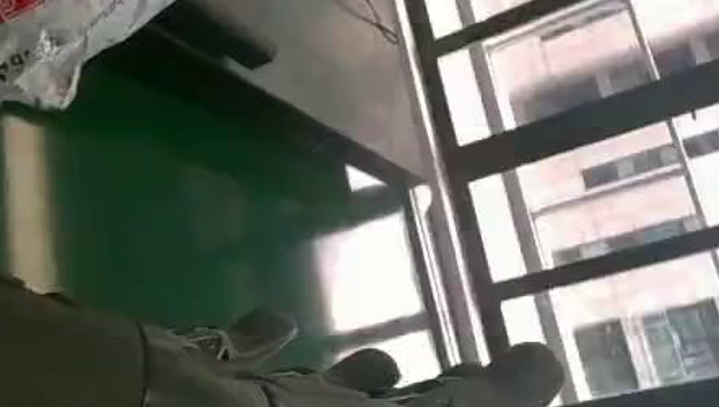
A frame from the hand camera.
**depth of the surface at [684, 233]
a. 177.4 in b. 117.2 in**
b. 117.2 in

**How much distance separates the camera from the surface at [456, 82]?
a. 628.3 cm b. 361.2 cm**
b. 361.2 cm

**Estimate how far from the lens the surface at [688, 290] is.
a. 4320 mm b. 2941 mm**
b. 2941 mm

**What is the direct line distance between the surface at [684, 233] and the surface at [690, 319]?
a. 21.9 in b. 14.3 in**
b. 14.3 in

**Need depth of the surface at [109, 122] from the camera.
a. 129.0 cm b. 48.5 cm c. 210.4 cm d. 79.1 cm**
b. 48.5 cm

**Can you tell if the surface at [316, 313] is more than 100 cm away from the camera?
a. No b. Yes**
a. No

